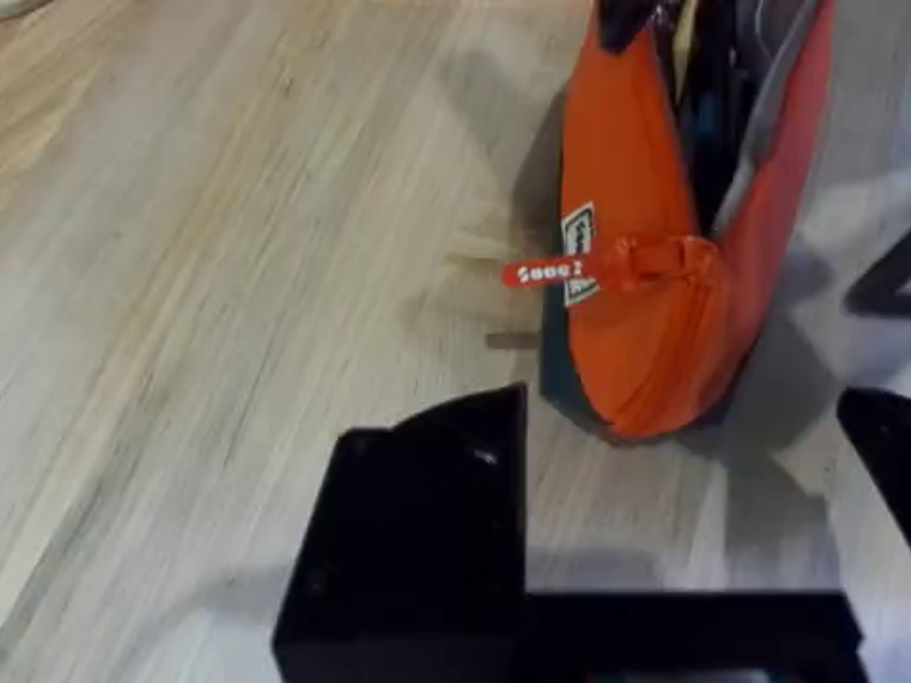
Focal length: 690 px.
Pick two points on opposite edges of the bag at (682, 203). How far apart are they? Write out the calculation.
True size ≈ 9.0 cm
Edge pixels: (561, 163), (788, 239)
Size in pixels = √((788 − 561)² + (239 − 163)²) = 239 px
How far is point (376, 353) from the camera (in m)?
0.29
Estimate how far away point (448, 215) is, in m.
0.31
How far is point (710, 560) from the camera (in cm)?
27.1
